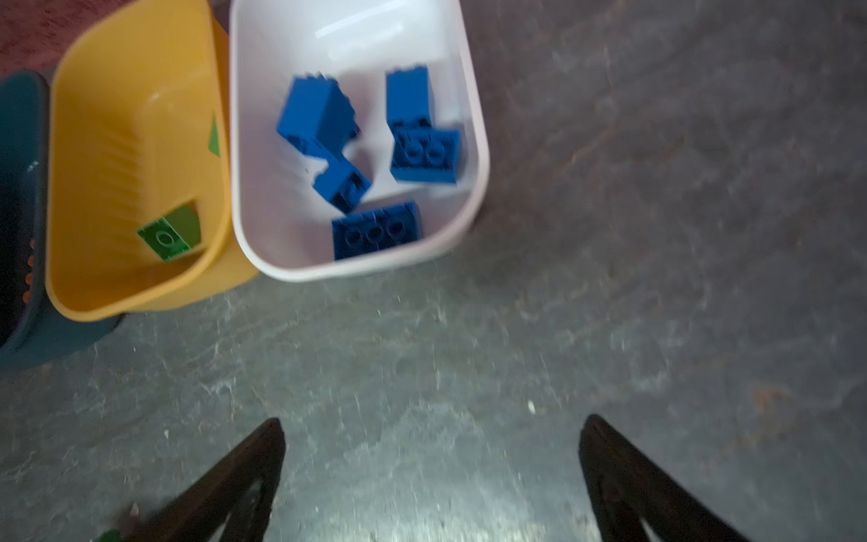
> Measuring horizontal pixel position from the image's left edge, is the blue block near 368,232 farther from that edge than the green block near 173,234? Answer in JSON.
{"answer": "yes"}
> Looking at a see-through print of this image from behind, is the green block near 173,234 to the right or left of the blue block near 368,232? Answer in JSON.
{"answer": "right"}
